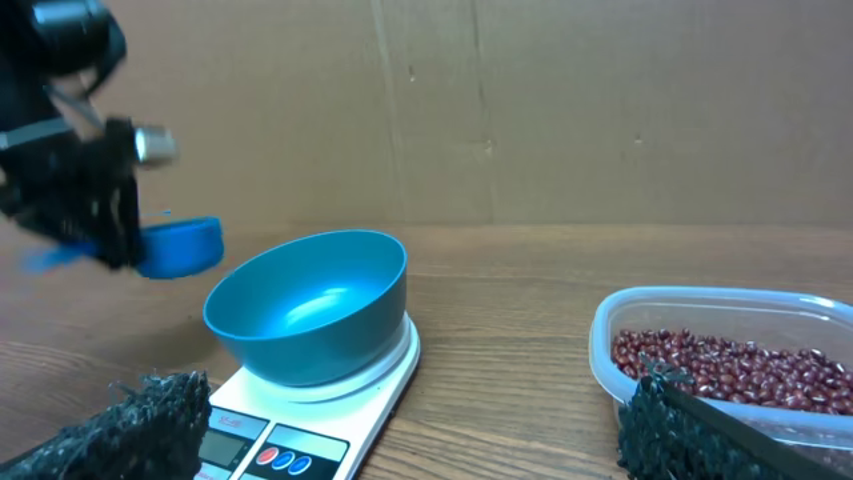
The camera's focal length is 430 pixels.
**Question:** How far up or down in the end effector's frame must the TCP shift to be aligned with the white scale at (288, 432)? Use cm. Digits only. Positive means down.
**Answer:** 18.7

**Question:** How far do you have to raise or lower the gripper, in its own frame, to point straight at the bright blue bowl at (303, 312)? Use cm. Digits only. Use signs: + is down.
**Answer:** 16.9

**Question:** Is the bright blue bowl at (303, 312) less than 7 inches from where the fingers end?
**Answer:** no

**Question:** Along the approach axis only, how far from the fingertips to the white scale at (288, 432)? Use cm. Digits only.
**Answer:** 15.3

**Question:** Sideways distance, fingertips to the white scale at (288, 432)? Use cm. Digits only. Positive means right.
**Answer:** -9.9

